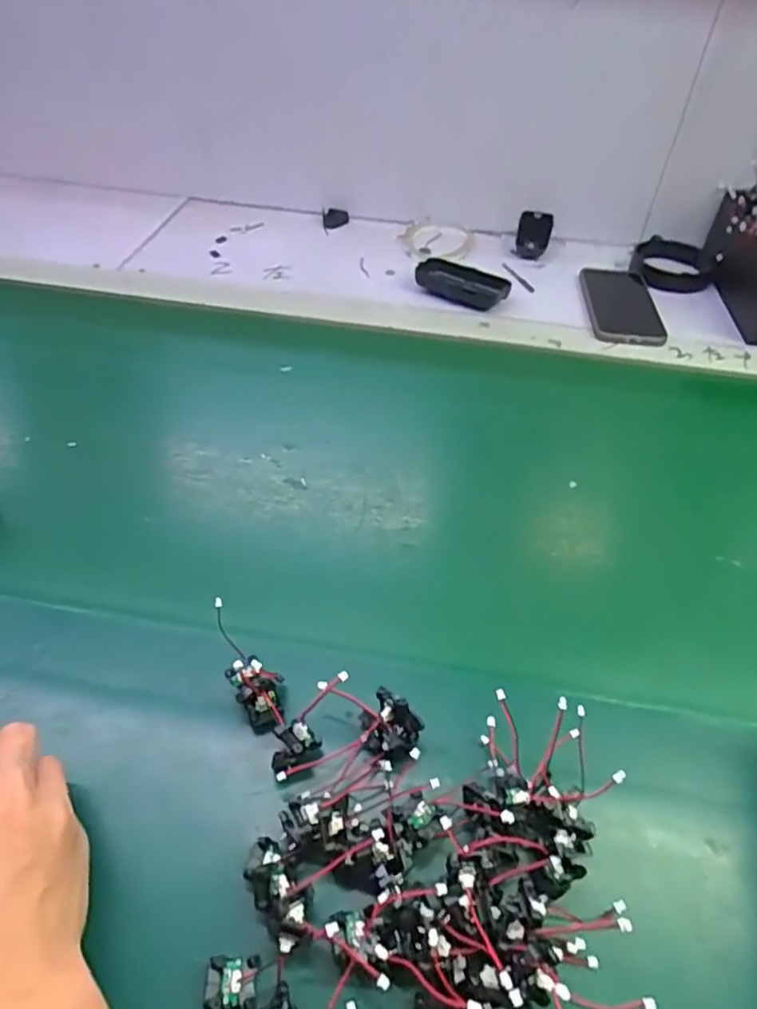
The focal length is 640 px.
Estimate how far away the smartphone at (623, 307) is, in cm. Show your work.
Edge pixels: (581, 270), (664, 343)
Real size parallel to the image plane ≈ 12.7 cm
Apparent size = √((664 - 581)² + (343 - 270)²) = 111 px
Distance = focal length × real size / apparent size = 640 × 12.7 / 111 = 73.2 cm
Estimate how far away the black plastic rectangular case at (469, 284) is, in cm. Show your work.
Edge pixels: (415, 270), (507, 297)
Real size parallel to the image plane ≈ 11.2 cm
Apparent size = √((507 - 415)² + (297 - 270)²) = 96 px
Distance = focal length × real size / apparent size = 640 × 11.2 / 96 = 74.7 cm
